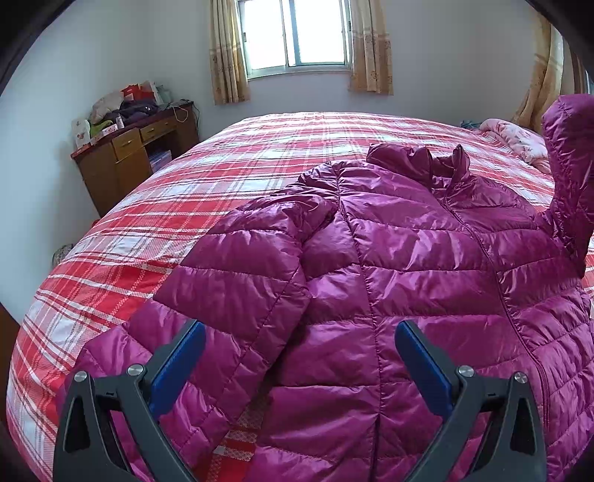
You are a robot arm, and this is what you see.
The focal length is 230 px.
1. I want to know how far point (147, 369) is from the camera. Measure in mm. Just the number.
64
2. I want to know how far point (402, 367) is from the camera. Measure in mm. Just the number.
114
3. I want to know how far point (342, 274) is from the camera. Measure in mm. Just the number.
171
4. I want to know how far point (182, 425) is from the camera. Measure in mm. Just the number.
98
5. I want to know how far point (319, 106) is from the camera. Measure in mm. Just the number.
1689
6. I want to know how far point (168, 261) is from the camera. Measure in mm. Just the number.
234
